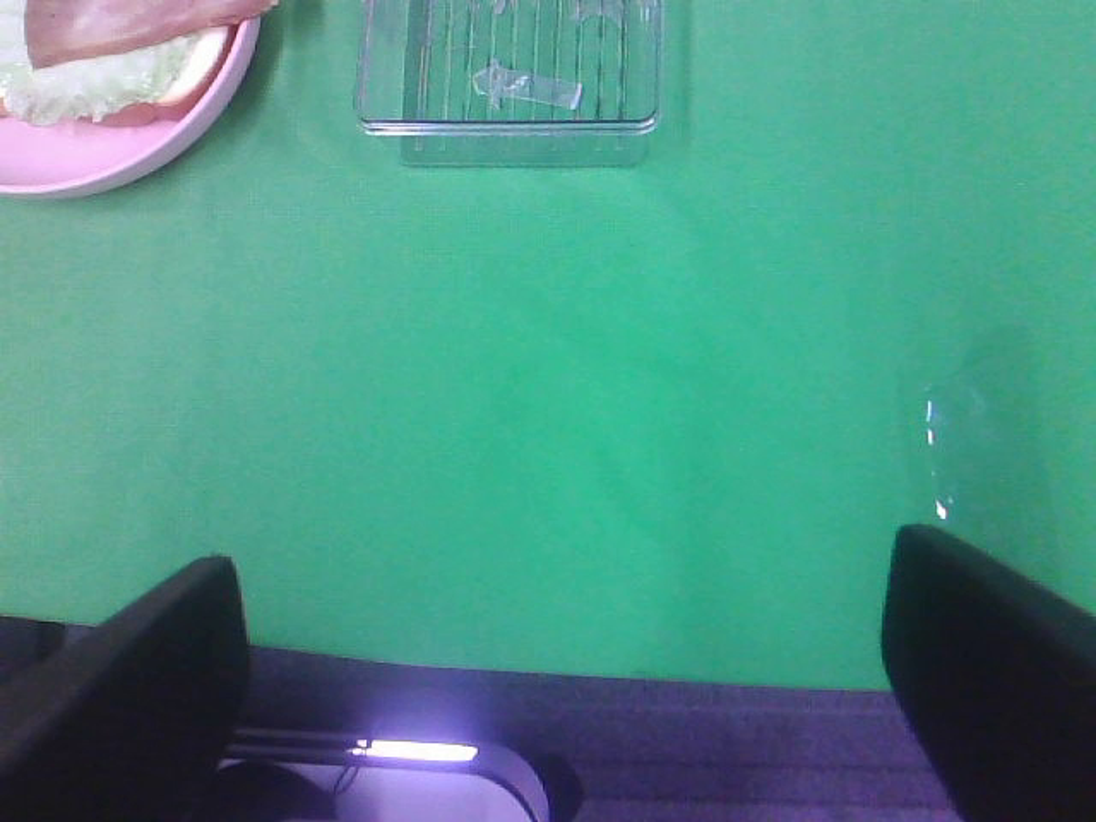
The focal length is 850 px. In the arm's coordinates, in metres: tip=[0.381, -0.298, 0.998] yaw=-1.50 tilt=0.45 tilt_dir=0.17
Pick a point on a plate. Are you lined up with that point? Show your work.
Plate: at (65, 158)
Spot straight below the gripper: (561, 502)
Gap right in the picture: about -0.230 m
Gap up in the picture: about 0.157 m
Picture right, in the arm's axes = (cos(yaw), sin(yaw)) = (cos(-1.50), sin(-1.50)) = (0.071, -0.997)
Picture up, in the arm's axes = (-sin(yaw), cos(yaw)) = (0.997, 0.071)
Move = gap right * picture right + gap up * picture up = -0.230 * (0.071, -0.997) + 0.157 * (0.997, 0.071) = (0.140, 0.240) m
New position = tip + move = (0.381, -0.298) + (0.140, 0.240) = (0.521, -0.058) m
Distance to move = sqrt(0.140^2 + 0.240^2) = 0.278 m
Lined up (within 0.02 m)? 0.278 >= 0.02, so no
